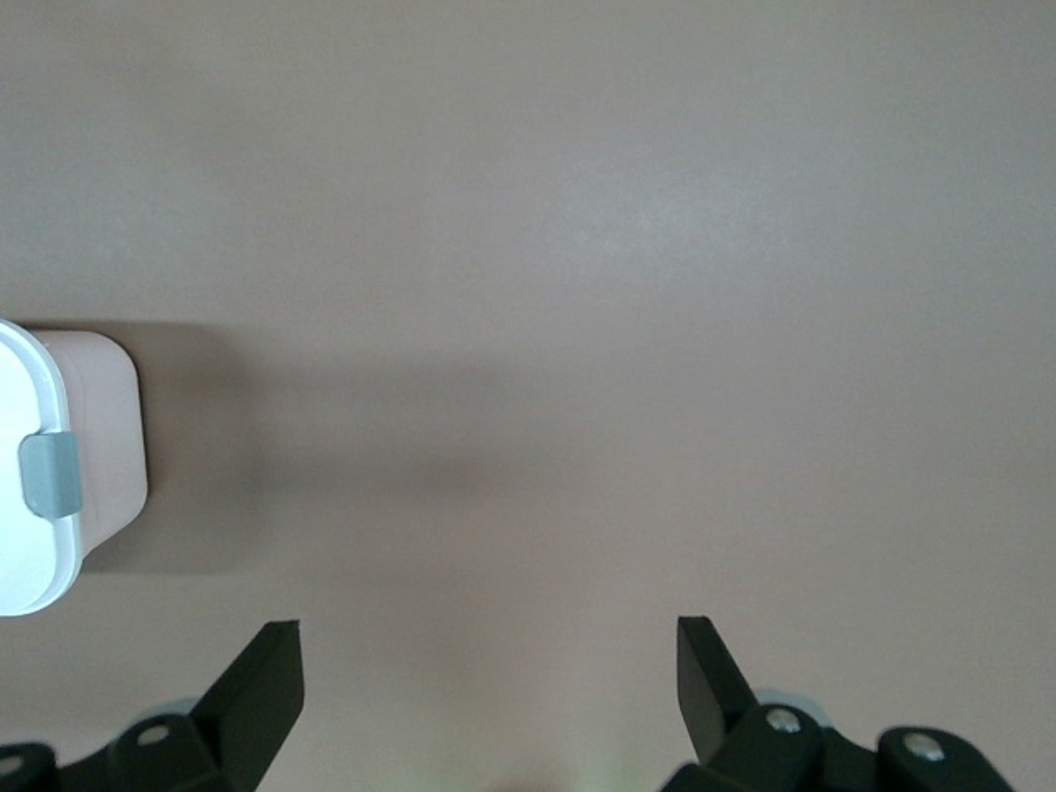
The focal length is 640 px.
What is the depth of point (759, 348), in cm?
59.3
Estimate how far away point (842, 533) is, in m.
0.623
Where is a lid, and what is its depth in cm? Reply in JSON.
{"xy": [38, 444], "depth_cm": 46.8}
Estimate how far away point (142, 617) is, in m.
0.666
